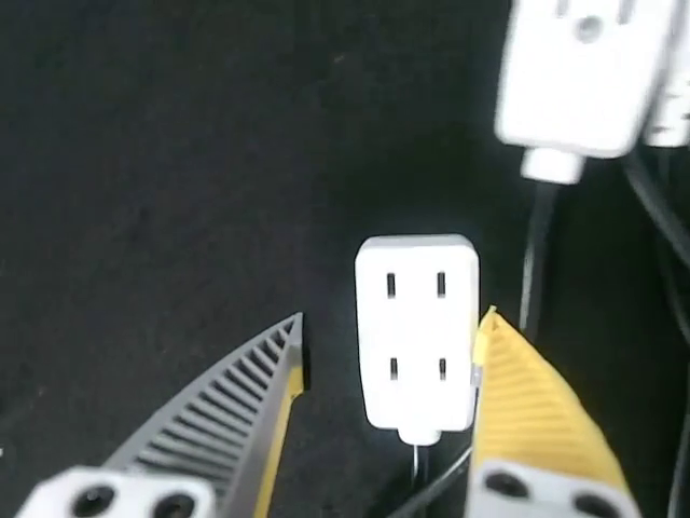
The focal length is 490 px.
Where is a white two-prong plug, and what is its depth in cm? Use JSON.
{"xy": [417, 281], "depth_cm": 11.2}
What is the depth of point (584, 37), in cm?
10.3
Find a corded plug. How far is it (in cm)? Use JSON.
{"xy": [583, 59], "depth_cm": 10.4}
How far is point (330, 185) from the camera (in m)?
0.138
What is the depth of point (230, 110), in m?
0.138
